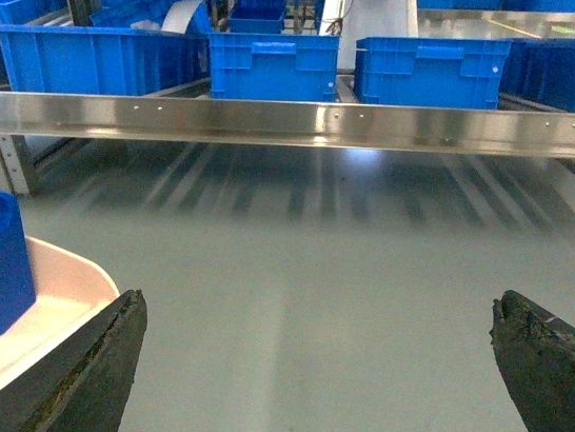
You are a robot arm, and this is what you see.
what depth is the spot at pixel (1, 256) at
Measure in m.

0.230 metres

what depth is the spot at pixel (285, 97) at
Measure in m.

1.042 metres

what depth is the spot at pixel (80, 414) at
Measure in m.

0.073 metres

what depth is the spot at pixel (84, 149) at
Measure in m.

1.662 metres

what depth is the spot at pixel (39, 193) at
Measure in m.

1.318 metres

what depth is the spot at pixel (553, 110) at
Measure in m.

1.087 metres

